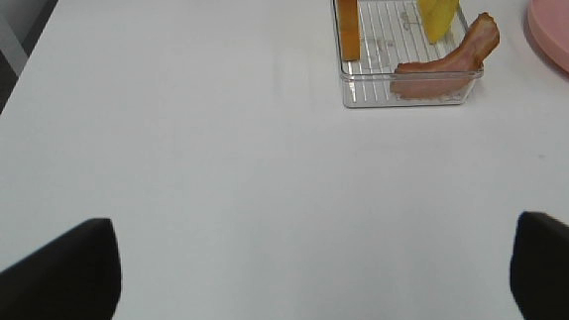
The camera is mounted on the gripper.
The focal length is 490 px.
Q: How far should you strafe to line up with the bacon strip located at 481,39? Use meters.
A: About 0.157 m to the right, I think.
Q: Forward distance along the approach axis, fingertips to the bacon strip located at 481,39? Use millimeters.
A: Close to 344 mm.
